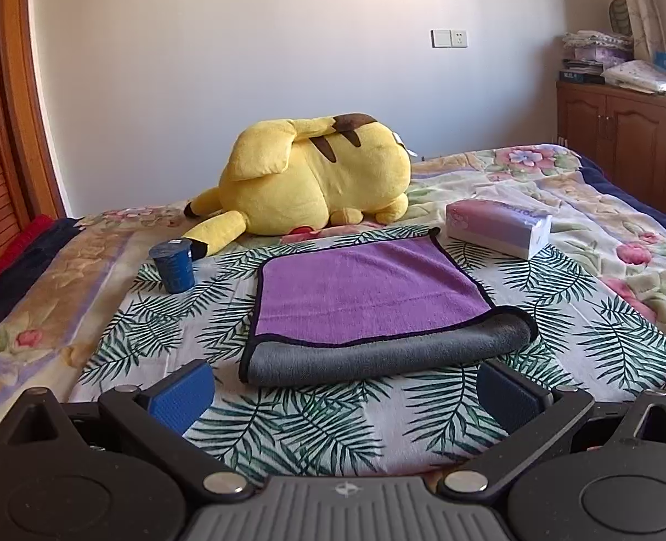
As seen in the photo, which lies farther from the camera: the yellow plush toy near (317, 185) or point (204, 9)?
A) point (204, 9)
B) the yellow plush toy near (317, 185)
A
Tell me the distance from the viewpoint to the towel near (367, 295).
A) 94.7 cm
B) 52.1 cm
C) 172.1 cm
B
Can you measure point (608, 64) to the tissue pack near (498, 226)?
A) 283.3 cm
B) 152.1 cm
B
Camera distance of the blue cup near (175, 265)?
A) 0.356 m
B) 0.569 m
B
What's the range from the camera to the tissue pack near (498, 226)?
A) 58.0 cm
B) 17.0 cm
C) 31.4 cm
A
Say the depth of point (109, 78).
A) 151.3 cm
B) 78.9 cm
A
